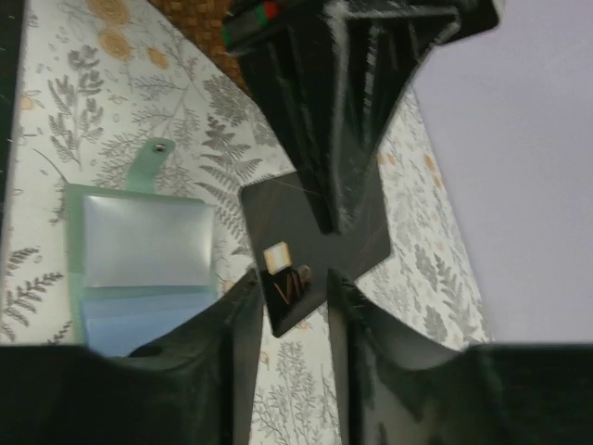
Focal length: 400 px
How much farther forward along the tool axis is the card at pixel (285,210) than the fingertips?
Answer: About 15 millimeters along the axis.
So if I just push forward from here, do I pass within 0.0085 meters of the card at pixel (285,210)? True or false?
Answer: false
